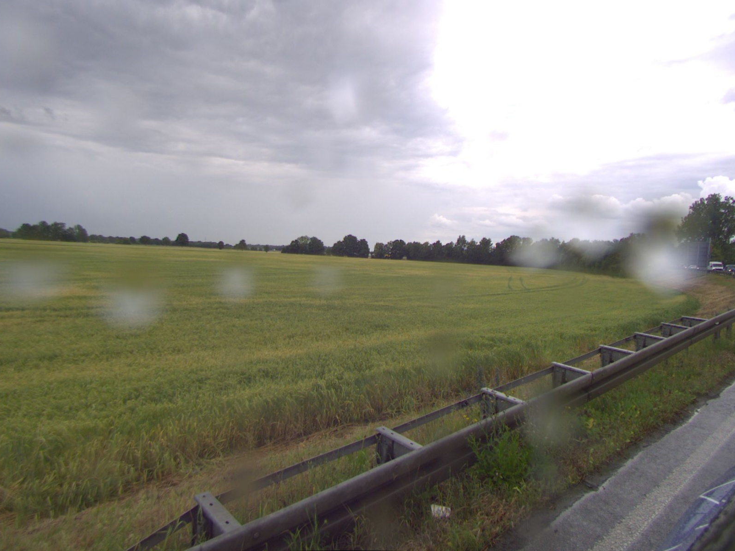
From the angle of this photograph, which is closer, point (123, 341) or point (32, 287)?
point (123, 341)

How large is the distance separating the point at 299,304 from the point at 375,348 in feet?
34.9

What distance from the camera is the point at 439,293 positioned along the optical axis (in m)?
34.2

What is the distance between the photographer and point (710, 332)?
30.3 ft

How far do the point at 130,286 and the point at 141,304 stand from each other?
8.82 m

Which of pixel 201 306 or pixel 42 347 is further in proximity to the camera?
pixel 201 306

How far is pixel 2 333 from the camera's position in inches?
447

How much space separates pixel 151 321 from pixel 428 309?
1244cm

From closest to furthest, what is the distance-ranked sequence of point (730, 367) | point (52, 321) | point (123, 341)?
point (730, 367) < point (123, 341) < point (52, 321)

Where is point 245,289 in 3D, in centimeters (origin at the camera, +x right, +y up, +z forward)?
(-778, -85, 2882)

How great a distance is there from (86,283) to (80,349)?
19763 millimetres

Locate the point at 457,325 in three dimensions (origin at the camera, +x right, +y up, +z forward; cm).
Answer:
(341, -185, 1759)

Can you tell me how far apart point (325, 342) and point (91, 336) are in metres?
5.99

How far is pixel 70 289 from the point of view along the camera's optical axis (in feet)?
73.6

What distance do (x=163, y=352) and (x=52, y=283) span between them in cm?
1993

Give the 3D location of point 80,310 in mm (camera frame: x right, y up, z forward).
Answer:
(-10063, -1184, 15556)

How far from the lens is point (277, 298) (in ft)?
78.7

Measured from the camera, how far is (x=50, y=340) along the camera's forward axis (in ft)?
34.8

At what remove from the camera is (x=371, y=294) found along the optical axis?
2970cm

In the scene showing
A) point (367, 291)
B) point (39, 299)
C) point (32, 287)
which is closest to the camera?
point (39, 299)

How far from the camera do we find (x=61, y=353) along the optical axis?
9247mm

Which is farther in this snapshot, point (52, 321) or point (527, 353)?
point (52, 321)

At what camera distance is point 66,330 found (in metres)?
11.8
